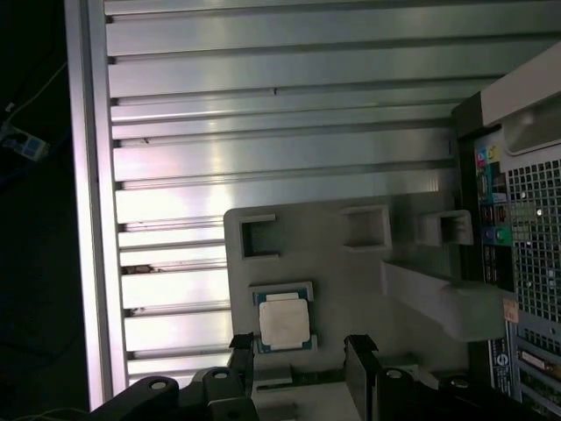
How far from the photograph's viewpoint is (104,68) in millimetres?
324

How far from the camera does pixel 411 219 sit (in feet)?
1.062

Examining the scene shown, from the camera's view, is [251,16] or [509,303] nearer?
[509,303]

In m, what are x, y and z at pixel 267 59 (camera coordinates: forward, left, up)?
(0.329, 0.012, 0.148)

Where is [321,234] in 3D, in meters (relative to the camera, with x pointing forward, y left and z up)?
(0.321, -0.038, -0.018)

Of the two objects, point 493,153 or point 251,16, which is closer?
point 493,153

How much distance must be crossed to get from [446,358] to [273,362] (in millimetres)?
162

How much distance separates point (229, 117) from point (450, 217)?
0.714 ft

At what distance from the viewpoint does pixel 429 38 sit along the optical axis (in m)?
0.333

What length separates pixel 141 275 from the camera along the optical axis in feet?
1.055

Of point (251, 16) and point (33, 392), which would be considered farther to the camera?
point (33, 392)

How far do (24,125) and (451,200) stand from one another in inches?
51.28

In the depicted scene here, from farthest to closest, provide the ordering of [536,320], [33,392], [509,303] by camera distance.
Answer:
[33,392], [509,303], [536,320]

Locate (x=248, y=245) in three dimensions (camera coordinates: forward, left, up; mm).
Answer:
(302, 28, -26)

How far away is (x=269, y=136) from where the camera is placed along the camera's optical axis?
32.8 cm

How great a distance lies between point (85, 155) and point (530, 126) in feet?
1.228

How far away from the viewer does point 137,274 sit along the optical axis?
1.055 ft

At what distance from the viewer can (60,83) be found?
1126 millimetres

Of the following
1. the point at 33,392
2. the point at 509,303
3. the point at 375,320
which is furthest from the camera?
the point at 33,392

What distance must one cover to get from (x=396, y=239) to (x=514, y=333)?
4.85 inches

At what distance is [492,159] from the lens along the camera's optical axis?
289mm

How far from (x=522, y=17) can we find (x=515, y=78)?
156mm

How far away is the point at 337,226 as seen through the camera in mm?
321
